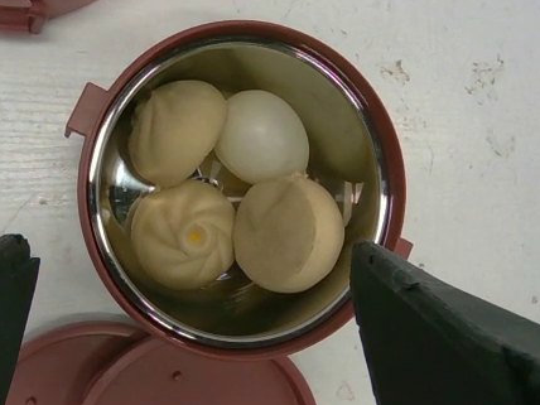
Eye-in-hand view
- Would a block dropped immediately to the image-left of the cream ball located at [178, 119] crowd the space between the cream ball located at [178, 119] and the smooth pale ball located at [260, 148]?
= no
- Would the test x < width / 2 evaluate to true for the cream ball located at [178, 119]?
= yes
